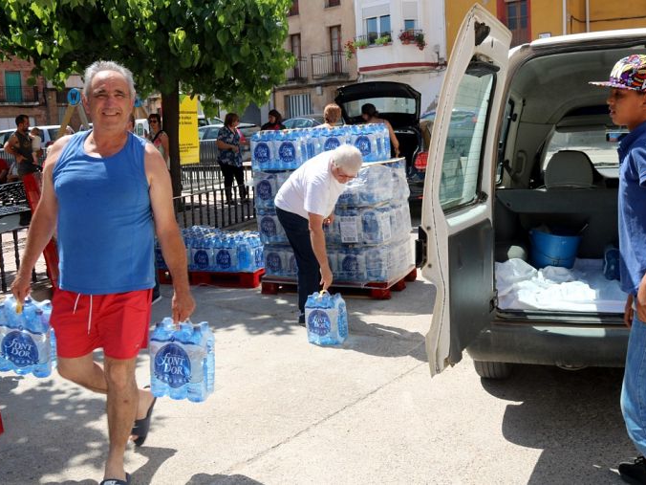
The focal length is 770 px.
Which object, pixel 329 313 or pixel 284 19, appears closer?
pixel 329 313

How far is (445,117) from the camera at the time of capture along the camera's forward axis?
3.57m

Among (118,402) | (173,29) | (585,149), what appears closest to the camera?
(118,402)

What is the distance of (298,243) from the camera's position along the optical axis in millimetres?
6482

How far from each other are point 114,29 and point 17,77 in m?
38.9

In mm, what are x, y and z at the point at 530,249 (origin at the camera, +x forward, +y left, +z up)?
(5823, -1591, -51)

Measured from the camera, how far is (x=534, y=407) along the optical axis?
4603mm

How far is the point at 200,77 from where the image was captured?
11.9 m

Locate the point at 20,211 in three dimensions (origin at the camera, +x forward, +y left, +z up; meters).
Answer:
(10.05, 3.93, 0.40)

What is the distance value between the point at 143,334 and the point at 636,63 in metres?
2.55

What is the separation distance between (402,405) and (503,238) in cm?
165

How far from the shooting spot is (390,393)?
16.4 ft

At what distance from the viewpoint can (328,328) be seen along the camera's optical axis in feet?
19.9

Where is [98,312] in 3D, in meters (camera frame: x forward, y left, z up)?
(3.68, 1.07, -0.33)

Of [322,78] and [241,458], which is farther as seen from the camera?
[322,78]

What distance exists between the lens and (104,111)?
11.7ft

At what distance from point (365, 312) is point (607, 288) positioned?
2600 mm

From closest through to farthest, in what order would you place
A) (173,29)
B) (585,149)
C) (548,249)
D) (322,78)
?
(548,249) → (585,149) → (173,29) → (322,78)

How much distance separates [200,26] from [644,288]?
9.15 meters

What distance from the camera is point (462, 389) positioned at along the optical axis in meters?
4.98

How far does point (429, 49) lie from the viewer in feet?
117

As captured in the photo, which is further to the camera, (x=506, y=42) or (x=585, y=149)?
(x=585, y=149)

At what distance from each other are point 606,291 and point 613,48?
1525 millimetres
